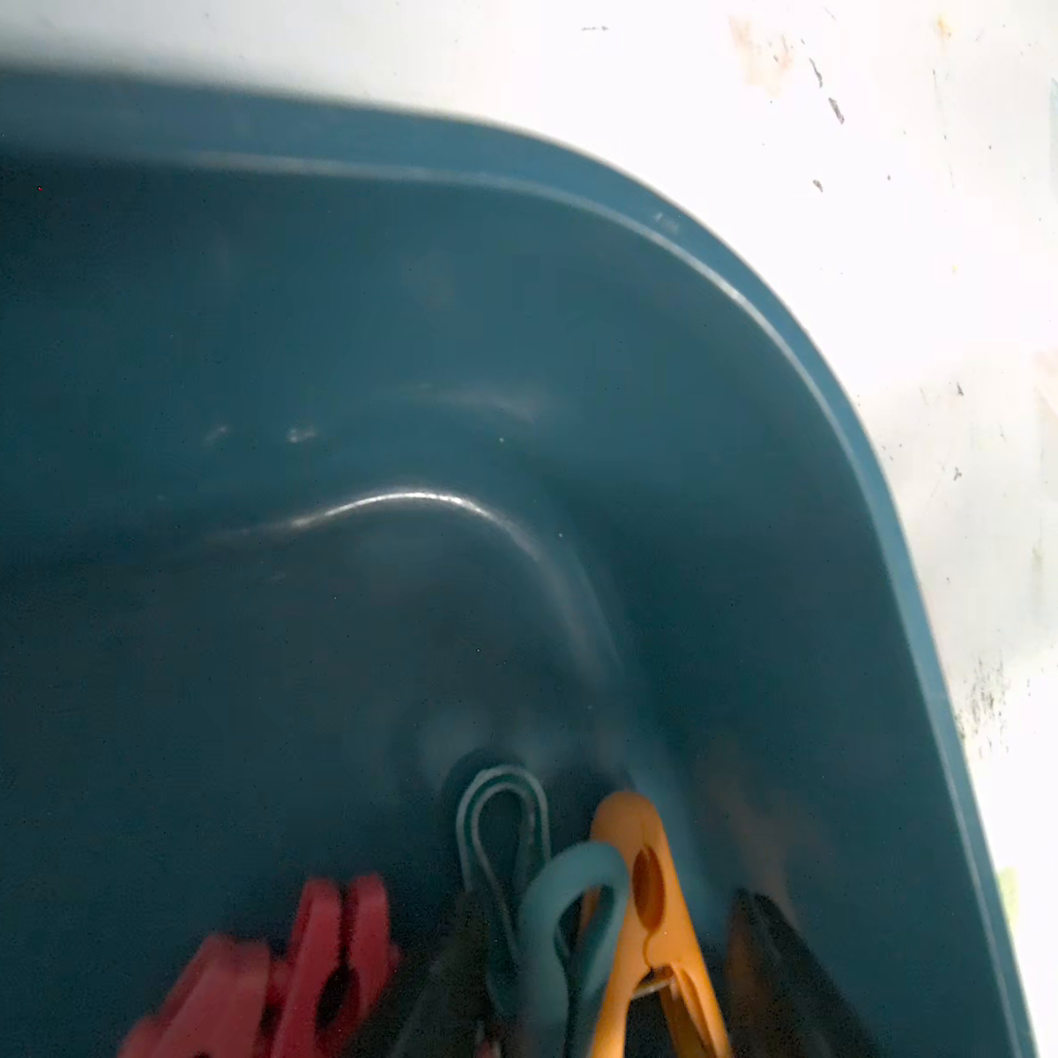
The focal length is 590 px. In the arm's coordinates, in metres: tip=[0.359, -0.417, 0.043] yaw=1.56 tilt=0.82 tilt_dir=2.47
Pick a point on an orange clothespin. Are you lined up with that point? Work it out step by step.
Orange clothespin: pixel (656, 957)
Spot straight below the gripper: (606, 899)
Gap right in the picture ≈ -0.004 m
Gap up in the picture ≈ 0.000 m
Picture right, in the arm's axes = (cos(yaw), sin(yaw)) = (cos(1.56), sin(1.56)) = (0.011, 1.000)
Picture up, in the arm's axes = (-sin(yaw), cos(yaw)) = (-1.000, 0.011)
Move = gap right · picture right + gap up · picture up = -0.004 · (0.011, 1.000) + 0.000 · (-1.000, 0.011) = (0.000, -0.004) m
New position = tip + move = (0.359, -0.417) + (0.000, -0.004) = (0.359, -0.421) m
Distance to move = √(0.000² + (-0.004)²) = 0.004 m
Lined up (within 0.02 m)? 0.004 < 0.02, so yes
